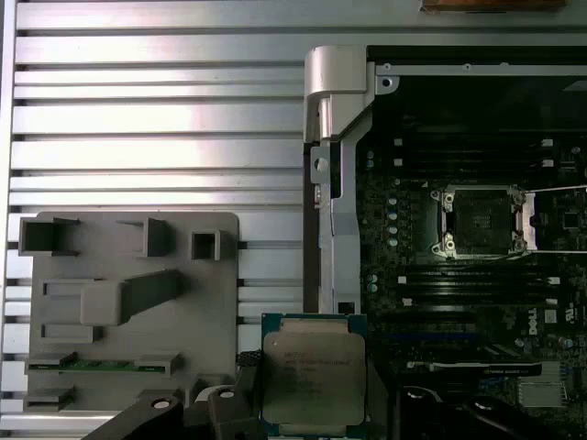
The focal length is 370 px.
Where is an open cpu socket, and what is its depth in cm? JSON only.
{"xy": [481, 220], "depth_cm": 37.1}
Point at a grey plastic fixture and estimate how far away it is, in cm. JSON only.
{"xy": [127, 302], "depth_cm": 25.6}
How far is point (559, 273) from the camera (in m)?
0.366
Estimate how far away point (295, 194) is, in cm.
39.8
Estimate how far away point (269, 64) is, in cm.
40.6
